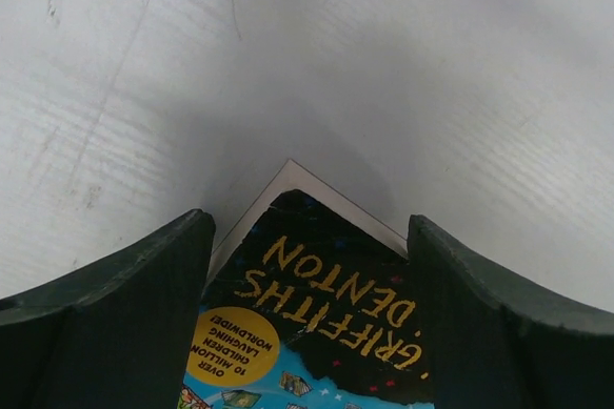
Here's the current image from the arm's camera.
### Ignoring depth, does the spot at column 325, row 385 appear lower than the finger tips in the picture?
Yes.

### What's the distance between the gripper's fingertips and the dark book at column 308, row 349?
1.7in.

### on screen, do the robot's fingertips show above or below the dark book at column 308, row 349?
Above.

